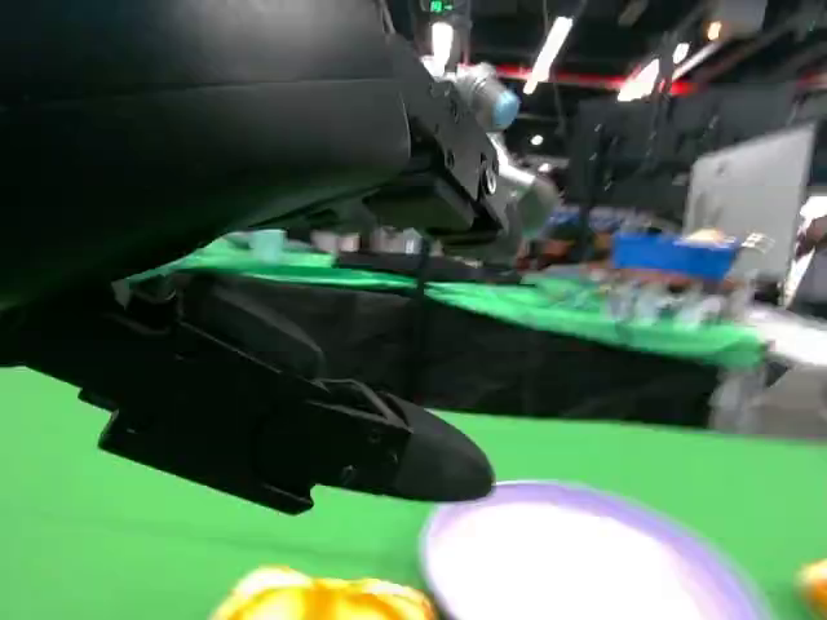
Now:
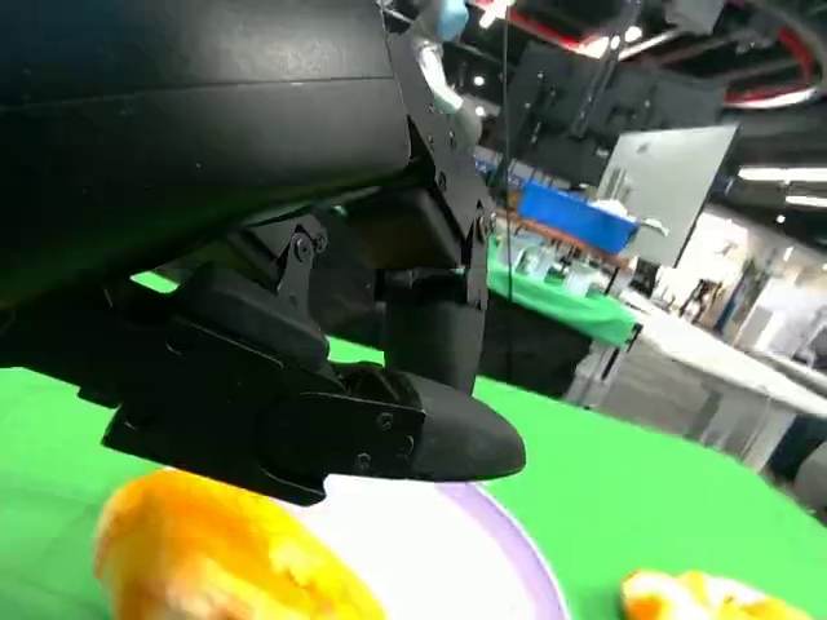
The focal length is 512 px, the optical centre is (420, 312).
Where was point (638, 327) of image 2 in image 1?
[766, 345]
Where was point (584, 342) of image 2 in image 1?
[710, 373]
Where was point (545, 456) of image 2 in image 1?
[699, 484]
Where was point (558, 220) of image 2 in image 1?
[655, 262]
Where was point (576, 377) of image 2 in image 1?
[713, 409]
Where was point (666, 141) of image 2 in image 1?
[742, 157]
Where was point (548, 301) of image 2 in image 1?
[662, 341]
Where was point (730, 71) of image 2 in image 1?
[796, 59]
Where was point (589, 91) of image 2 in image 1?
[651, 127]
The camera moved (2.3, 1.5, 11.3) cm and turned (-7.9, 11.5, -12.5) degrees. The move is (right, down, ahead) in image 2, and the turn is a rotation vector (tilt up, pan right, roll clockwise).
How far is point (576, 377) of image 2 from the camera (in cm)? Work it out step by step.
Match in image 1: (713, 409)
Lens distortion: small
With the camera's turn undone = (713, 409) rotated by (7.9, -11.5, 12.5) degrees = (568, 377)
Disparity in x = 568 − 576 = -8 px, too small to triangulate
Estimated depth ≈ 99.7 cm
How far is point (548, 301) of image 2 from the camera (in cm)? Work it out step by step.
Match in image 1: (662, 341)
Lens distortion: small
With the camera's turn undone = (662, 341) rotated by (7.9, -11.5, 12.5) degrees = (542, 308)
Disparity in y = 308 − 301 = 7 px, too small to triangulate
Estimated depth ≈ 94.3 cm
